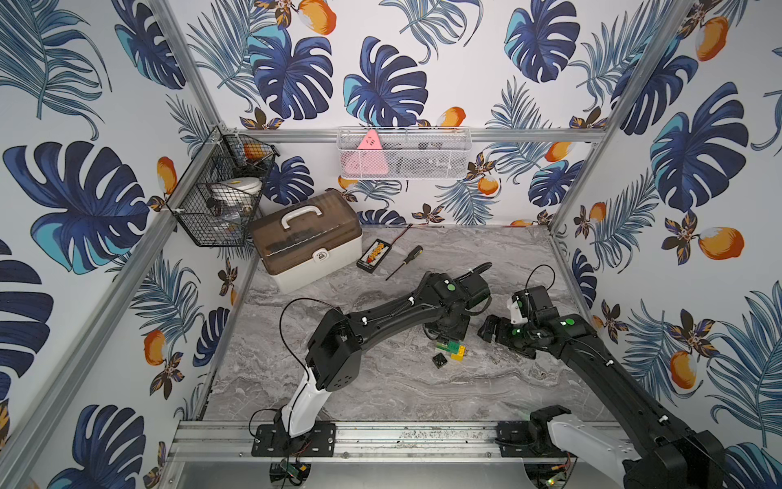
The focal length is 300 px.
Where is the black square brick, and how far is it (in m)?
(439, 361), 0.872 m
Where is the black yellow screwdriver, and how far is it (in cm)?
(413, 254), 111.6 cm
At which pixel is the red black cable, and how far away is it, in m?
(409, 226), 1.234 m
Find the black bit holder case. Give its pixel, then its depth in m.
(374, 255), 1.114 m
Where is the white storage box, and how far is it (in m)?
(303, 243), 0.901 m
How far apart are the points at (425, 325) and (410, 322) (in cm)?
21.3
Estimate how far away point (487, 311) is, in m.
0.994
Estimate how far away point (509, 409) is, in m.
0.810
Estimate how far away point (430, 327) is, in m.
0.742
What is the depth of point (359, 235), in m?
1.014
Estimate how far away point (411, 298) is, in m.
0.543
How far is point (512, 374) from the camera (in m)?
0.867
